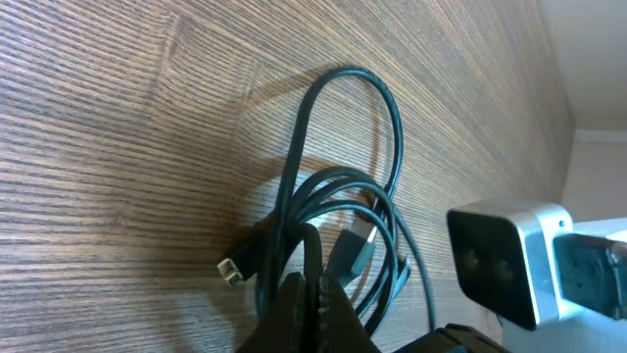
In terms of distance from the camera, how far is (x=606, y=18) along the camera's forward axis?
1.441 ft

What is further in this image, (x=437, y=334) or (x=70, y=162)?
(x=437, y=334)

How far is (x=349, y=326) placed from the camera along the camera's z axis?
63mm

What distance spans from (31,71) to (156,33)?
0.128ft

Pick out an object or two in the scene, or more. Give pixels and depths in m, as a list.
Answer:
- pale-tipped plug [231,272]: 0.138 m

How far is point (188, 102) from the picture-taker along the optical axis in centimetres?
12.4

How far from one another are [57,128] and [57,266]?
44mm

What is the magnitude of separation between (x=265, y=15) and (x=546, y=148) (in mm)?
622

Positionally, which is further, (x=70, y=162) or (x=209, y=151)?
(x=209, y=151)

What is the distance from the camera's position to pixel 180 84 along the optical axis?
0.121 metres

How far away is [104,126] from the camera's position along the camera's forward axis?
0.346ft

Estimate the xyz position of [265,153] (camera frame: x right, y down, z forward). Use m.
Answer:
(-0.023, -0.011, 0.152)

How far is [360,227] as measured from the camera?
200 millimetres

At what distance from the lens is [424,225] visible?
27.6cm

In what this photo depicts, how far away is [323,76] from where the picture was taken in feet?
0.553

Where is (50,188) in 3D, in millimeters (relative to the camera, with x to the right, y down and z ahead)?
(-82, 4, 97)

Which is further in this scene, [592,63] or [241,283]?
[592,63]

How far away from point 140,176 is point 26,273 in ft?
0.140
